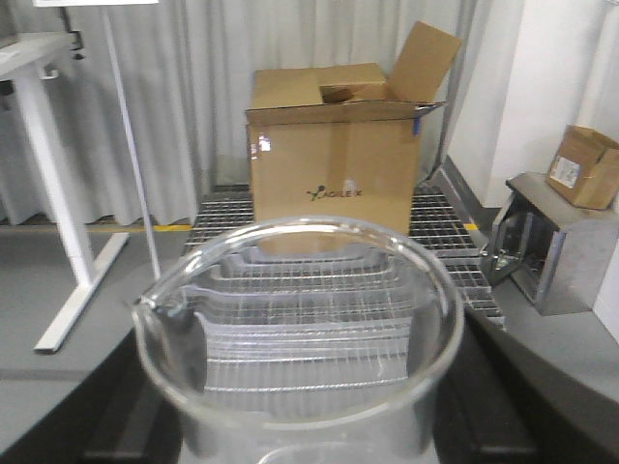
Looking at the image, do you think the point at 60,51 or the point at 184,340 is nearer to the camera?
the point at 184,340

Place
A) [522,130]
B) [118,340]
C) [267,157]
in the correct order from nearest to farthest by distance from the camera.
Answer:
[267,157] → [118,340] → [522,130]

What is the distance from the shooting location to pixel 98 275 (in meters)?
1.80

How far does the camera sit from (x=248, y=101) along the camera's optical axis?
190.8cm

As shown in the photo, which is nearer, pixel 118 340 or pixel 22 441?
pixel 22 441

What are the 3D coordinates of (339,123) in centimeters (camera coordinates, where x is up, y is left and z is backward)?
(25.5, -8.6, -132.0)

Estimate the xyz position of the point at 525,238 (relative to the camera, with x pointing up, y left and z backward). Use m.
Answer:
(-0.080, -0.749, -1.661)

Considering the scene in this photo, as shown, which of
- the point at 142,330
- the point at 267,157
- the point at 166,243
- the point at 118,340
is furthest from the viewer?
the point at 166,243

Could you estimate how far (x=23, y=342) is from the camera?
1.52 m

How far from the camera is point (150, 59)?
173.9cm

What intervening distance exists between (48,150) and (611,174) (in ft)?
5.61

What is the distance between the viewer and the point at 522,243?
168.2 cm

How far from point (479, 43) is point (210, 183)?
3.982ft

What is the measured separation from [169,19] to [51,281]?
41.46 inches

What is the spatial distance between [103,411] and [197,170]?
202.2cm

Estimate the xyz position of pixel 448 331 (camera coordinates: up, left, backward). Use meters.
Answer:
(-0.025, -0.030, -0.102)

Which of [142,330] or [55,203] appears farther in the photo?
[55,203]

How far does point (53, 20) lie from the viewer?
1607 mm

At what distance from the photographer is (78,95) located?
1820 mm

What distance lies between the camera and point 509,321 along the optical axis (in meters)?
1.57

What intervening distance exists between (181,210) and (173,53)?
640 millimetres

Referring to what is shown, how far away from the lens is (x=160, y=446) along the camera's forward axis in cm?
8.6

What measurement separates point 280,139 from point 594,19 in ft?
3.85
